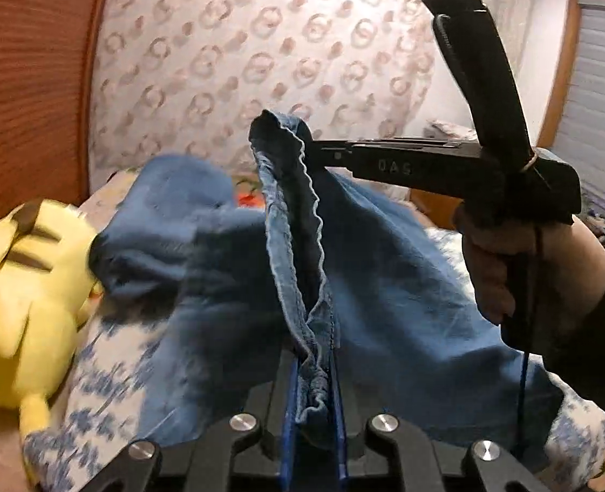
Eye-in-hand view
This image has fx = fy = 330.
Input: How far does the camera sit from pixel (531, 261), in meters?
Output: The camera sees pixel (531, 261) at a depth of 0.165 m.
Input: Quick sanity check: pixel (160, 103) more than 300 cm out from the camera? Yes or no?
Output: no
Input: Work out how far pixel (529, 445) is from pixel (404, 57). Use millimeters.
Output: Pixel (529, 445) and pixel (404, 57) are 2365 mm apart.
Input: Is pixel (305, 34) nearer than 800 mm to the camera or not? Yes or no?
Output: no
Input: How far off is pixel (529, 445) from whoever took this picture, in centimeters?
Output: Pixel (529, 445) is at a depth of 17.1 cm.
